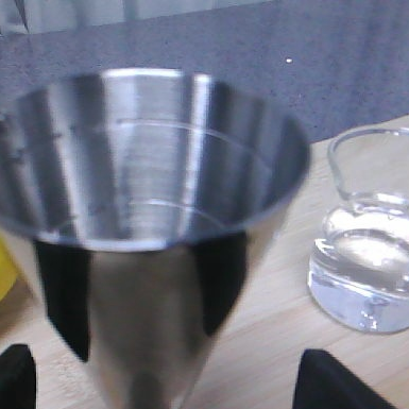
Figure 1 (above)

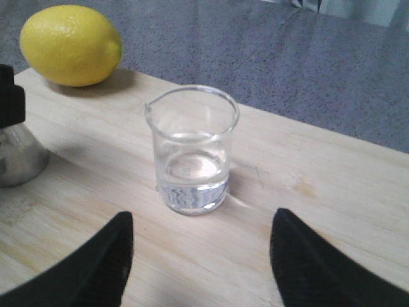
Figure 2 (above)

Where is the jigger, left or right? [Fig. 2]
left

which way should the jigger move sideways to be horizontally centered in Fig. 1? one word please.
right

